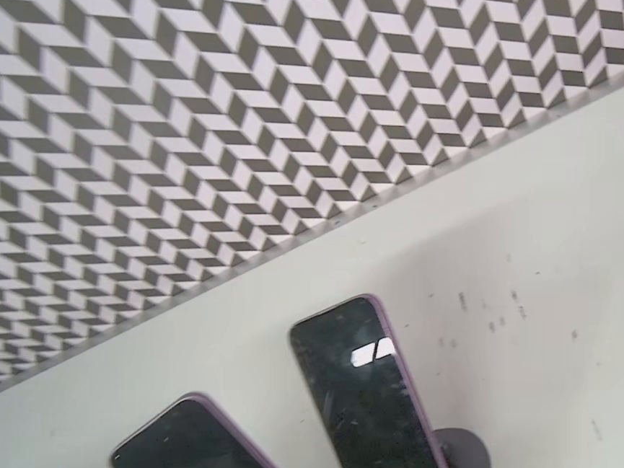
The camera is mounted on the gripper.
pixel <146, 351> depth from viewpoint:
27.2 inches
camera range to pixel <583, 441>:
12.1 inches
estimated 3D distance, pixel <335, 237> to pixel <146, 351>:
11.1 inches
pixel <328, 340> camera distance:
12.5 inches
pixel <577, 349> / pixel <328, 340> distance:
8.0 inches
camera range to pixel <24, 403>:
31.1 inches
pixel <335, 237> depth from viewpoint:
23.3 inches
